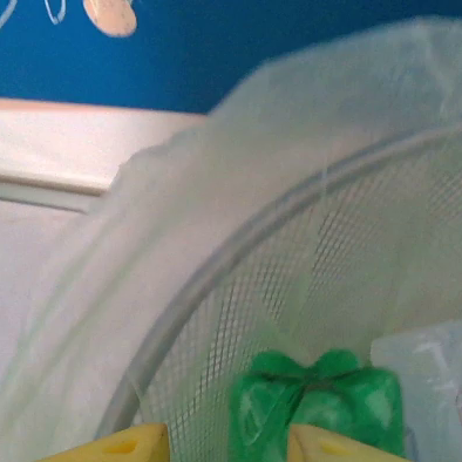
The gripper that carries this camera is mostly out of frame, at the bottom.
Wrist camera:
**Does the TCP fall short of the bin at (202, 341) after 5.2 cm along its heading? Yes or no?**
no

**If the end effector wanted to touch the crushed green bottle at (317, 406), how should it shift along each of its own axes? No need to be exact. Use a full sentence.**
The gripper should go 3 cm to the right, 3 cm down and 5 cm forward.

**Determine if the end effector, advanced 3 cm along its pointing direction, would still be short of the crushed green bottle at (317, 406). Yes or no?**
yes

